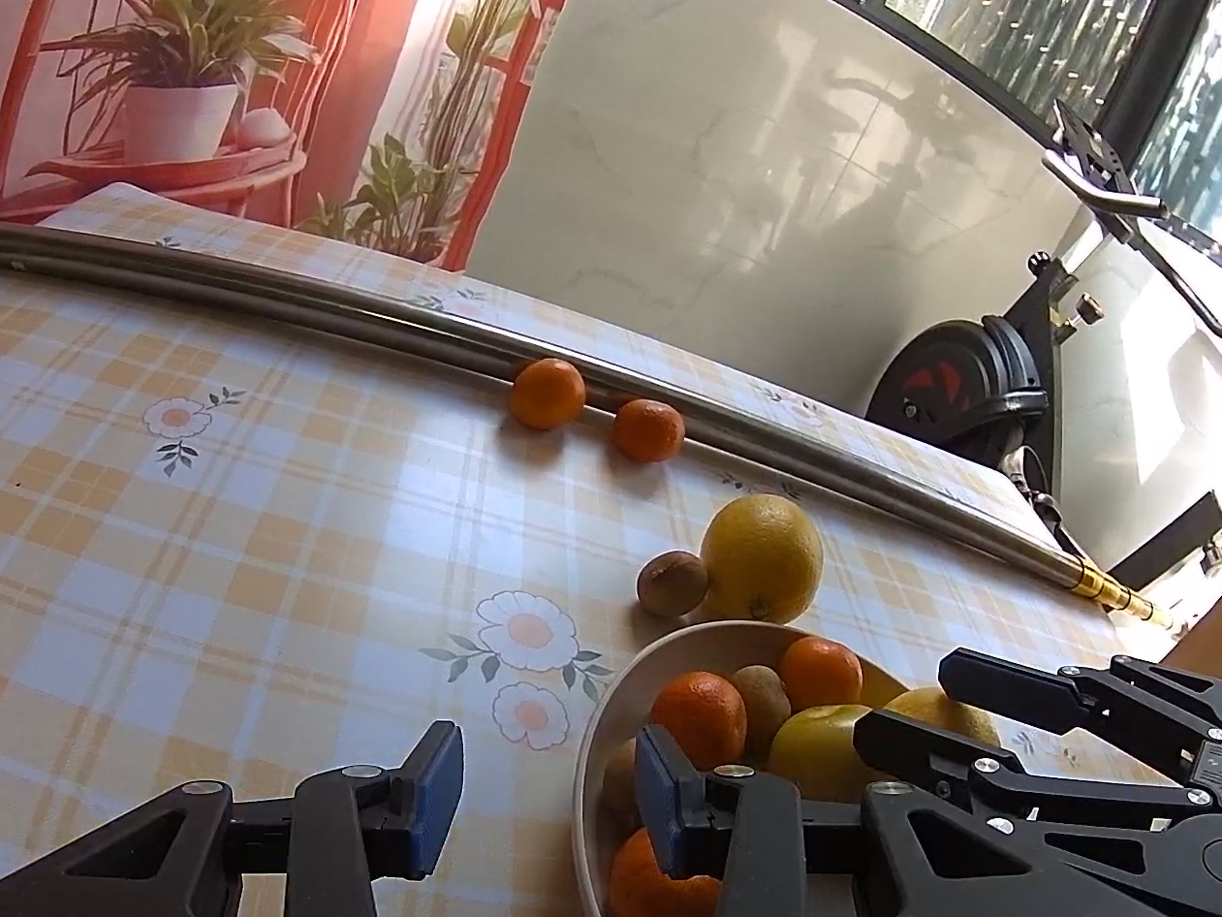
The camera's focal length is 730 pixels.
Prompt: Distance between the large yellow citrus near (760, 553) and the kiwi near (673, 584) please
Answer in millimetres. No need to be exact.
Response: 37 millimeters

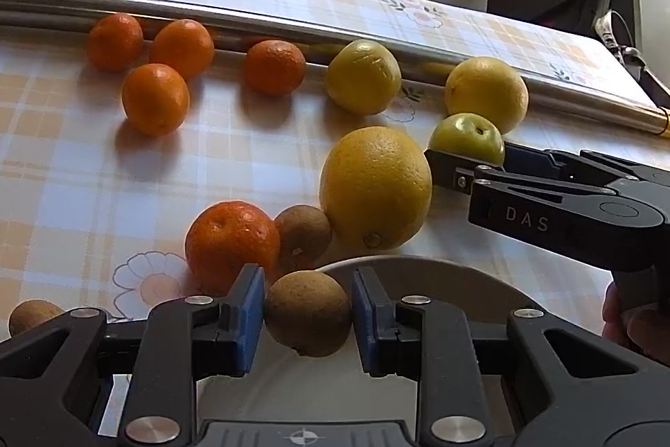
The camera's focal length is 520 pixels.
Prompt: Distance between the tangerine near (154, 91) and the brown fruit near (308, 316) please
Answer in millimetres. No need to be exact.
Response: 160 millimeters

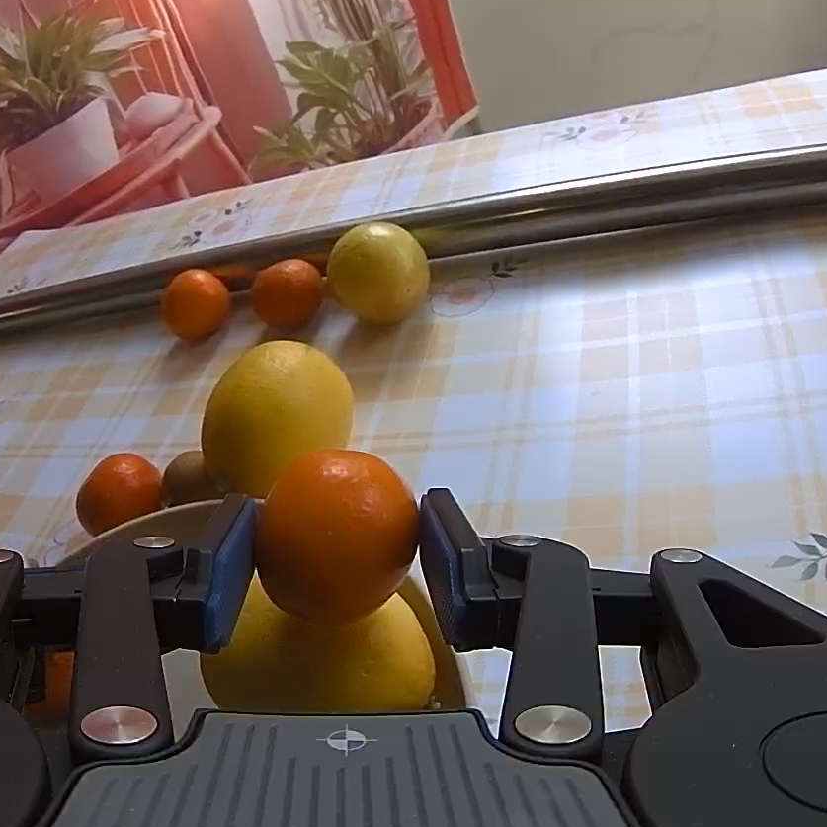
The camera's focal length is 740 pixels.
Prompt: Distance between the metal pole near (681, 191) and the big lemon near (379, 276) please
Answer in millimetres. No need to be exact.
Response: 145 millimeters

